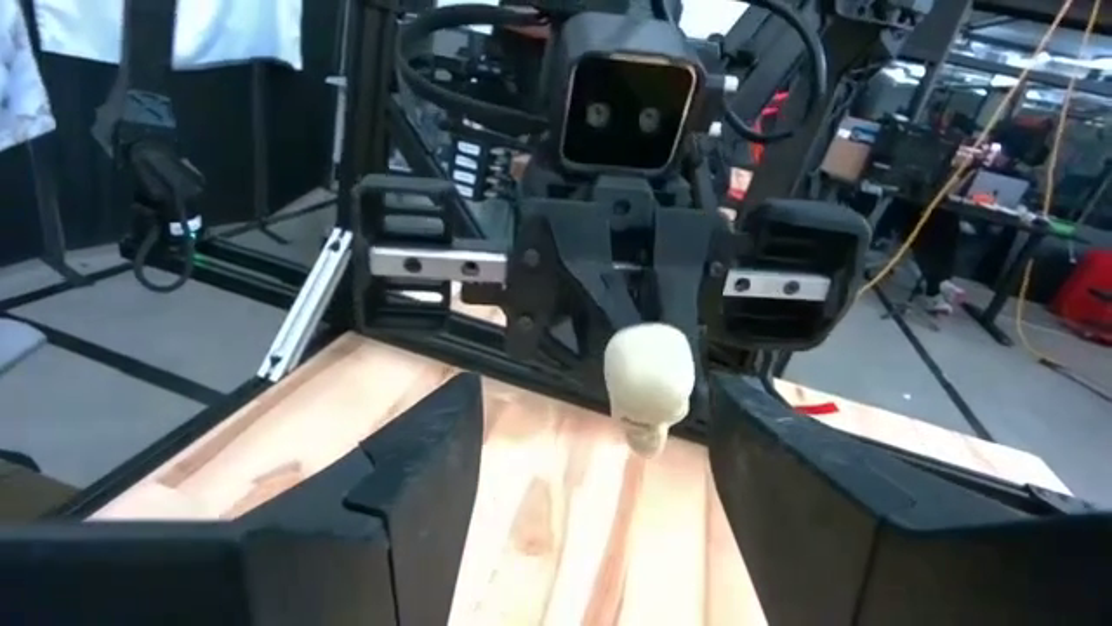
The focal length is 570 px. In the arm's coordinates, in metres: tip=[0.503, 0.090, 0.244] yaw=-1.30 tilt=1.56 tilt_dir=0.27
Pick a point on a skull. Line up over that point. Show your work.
Skull: at (647, 372)
Going straight down, the gripper lands: below the picture
Gap right in the picture: about 0.012 m
Gap up in the picture: about 0.022 m
Picture right, in the arm's axes = (cos(yaw), sin(yaw)) = (cos(-1.30), sin(-1.30)) = (0.267, -0.964)
Picture up, in the arm's axes = (-sin(yaw), cos(yaw)) = (0.964, 0.267)
Move = gap right * picture right + gap up * picture up = 0.012 * (0.267, -0.964) + 0.022 * (0.964, 0.267) = (0.024, -0.006) m
Target = tip + move = (0.503, 0.090) + (0.024, -0.006) = (0.527, 0.084) m
Distance to move = sqrt(0.024^2 + (-0.006)^2) = 0.025 m
Lined up before moving (within 0.02 m)? 0.025 >= 0.02, so no
